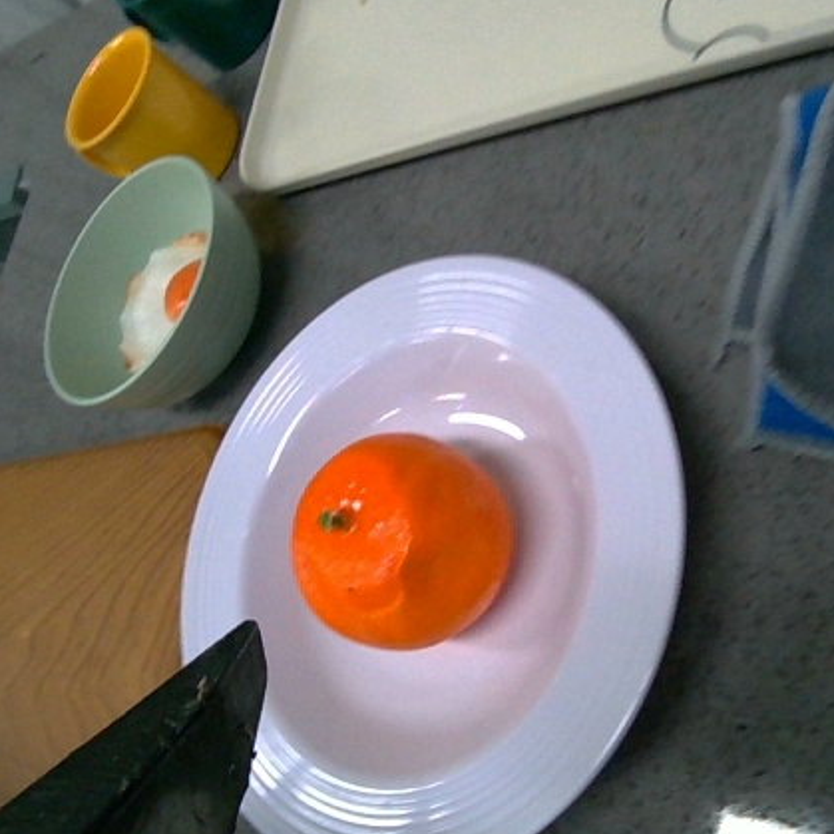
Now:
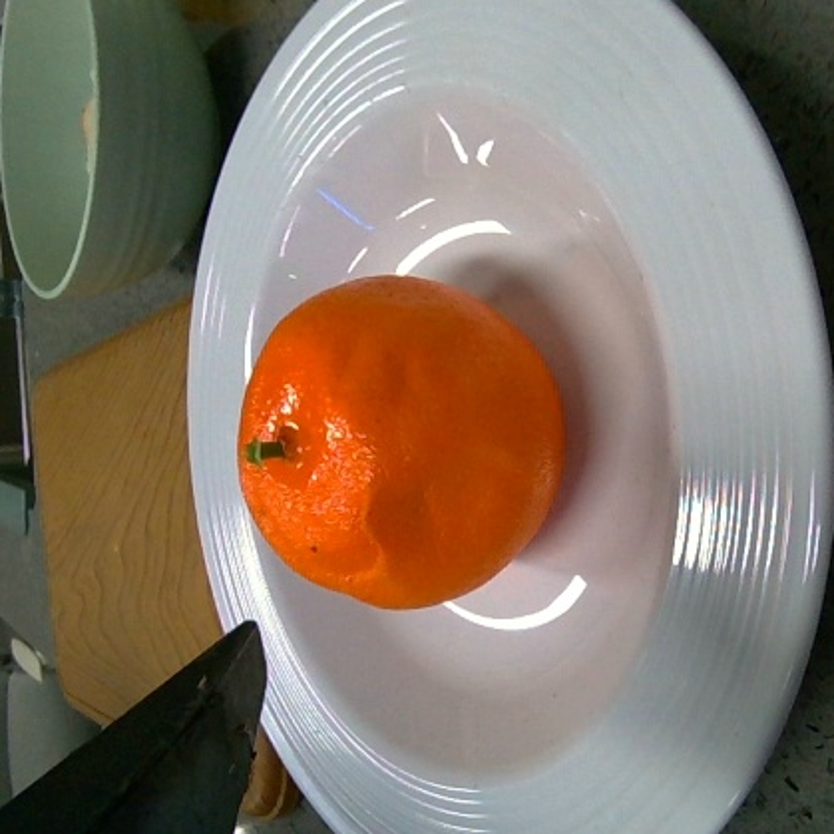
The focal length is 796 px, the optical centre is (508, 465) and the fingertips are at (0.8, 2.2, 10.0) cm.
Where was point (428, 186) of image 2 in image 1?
[444, 388]
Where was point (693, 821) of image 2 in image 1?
[586, 762]
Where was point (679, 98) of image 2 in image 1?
[622, 371]
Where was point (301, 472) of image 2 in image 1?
[353, 539]
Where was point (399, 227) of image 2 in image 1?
[417, 408]
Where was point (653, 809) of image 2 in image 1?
[560, 762]
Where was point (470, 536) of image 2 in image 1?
[456, 594]
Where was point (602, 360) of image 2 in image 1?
[540, 511]
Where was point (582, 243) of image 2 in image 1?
[541, 440]
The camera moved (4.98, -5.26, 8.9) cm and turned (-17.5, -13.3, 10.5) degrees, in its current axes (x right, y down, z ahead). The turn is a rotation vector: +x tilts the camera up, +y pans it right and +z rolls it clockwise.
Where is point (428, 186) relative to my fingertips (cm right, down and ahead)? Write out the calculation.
Match in image 1: (444, 388)
Lens distortion: small
Without the rotation = (444, 388) rotated by (17.5, 13.3, -10.5) degrees = (595, 122)
Shift in x = 595 - 428 = 167 px
Pixels from centre = 595 - 508 = 87 px
Depth = (focal length * move right - pixels from centre * move ahead) / shift = (796 * 4.98 - 87 * 8.9) / 167 = (3964.08 - 774.3) / 167 = 3189.78 / 167 = 19.1 cm
Right of the camera = (x - centre x) * depth / focal length = (428 - 508) * 19.1 / 796 = -1.9 cm
Down from the camera = (y - centre y) * depth / focal length = (186 - 465) * 19.1 / 796 = -6.7 cm
From the fingertips = (right, down, depth) - fingertips = (-1.9, -6.7, 19.1) - (0.8, 2.2, 10.0) = (-2.7, -8.9, 9.1) cm
Is that point where the fingertips would close? no
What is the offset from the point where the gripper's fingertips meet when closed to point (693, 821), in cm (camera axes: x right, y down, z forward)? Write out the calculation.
Match in image 1: (586, 762)
Lens distortion: small
Without the rotation = (586, 762) rotated by (17.5, 13.3, -10.5) degrees = (802, 480)
Shift in y = 480 - 821 = -341 px
Pixels from centre = 480 - 465 = 15 px
Depth = (focal length * move down - pixels from centre * move ahead) / shift = (796 * (-5.26) - 15 * 8.9) / (-341) = (-4186.96 - 133.5) / (-341) = -4320.46 / (-341) = 12.7 cm
Right of the camera = (x - centre x) * depth / focal length = (693 - 508) * 12.7 / 796 = 3.0 cm
Down from the camera = (y - centre y) * depth / focal length = (821 - 465) * 12.7 / 796 = 5.7 cm
From the fingertips = (right, down, depth) - fingertips = (3.0, 5.7, 12.7) - (0.8, 2.2, 10.0) = (2.2, 3.5, 2.7) cm
Is that point where the fingertips would close? no
